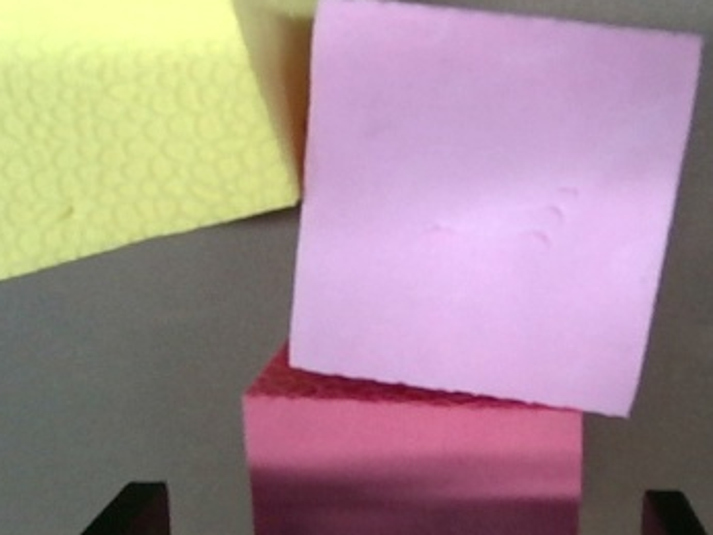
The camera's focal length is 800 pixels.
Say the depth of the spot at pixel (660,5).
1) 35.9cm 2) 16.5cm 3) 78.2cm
2) 16.5cm
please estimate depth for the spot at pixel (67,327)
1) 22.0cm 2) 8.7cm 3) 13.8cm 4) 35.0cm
1) 22.0cm
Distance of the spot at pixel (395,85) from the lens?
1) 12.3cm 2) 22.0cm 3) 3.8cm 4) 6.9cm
1) 12.3cm
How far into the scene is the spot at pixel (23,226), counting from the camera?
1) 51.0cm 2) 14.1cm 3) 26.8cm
2) 14.1cm
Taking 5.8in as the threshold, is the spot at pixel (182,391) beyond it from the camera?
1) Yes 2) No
1) Yes
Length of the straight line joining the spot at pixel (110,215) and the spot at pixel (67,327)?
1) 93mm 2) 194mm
1) 93mm
